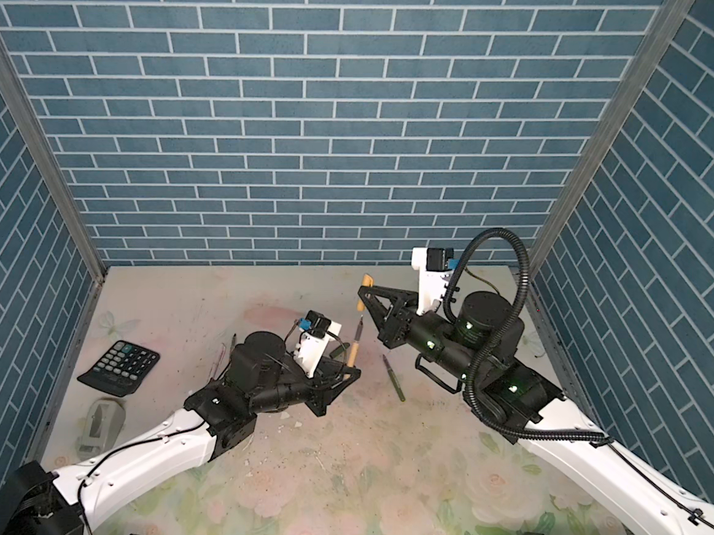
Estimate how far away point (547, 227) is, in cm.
116.0
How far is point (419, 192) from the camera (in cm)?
107.8
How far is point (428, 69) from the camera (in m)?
0.868
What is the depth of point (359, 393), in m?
1.003
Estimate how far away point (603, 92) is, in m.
0.905
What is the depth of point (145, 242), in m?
1.204
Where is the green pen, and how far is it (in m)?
(399, 391), 0.994 m
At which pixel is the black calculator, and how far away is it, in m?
(118, 372), 1.006 m
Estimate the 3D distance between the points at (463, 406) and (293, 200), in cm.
61.3
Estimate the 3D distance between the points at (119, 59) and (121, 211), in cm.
37.5
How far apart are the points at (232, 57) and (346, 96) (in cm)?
23.2
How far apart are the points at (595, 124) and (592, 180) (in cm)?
12.6
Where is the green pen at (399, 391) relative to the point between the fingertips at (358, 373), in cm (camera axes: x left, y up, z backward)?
-12.6, -7.6, -25.6
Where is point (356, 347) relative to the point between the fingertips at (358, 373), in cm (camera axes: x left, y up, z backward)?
0.6, 4.4, 2.3
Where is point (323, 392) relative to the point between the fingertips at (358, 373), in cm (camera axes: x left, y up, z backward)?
6.1, -1.7, 8.1
